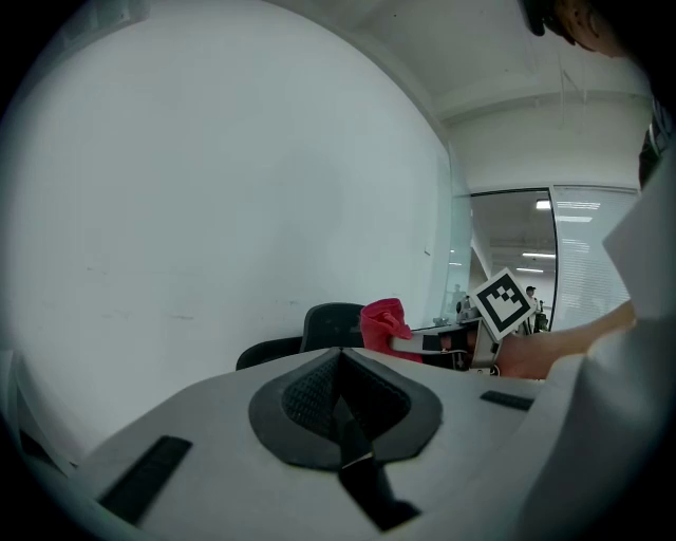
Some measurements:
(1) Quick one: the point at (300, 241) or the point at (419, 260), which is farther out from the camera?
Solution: The point at (419, 260).
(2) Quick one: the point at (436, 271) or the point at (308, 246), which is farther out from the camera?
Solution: The point at (436, 271).
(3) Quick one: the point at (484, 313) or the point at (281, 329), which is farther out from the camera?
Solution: The point at (281, 329).
